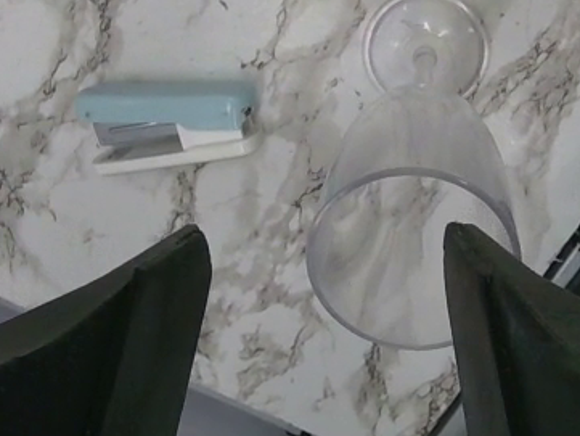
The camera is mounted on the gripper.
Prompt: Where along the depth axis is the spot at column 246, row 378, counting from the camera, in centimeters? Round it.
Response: 48 cm.

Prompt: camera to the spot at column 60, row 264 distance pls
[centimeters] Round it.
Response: 46 cm.

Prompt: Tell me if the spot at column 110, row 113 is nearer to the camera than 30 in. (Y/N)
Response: Y.

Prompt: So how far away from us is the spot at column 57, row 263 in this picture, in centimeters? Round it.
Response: 46 cm.

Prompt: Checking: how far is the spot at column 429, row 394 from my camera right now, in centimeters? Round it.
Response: 45 cm.

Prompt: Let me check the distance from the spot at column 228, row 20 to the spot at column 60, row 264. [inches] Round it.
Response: 9 in.

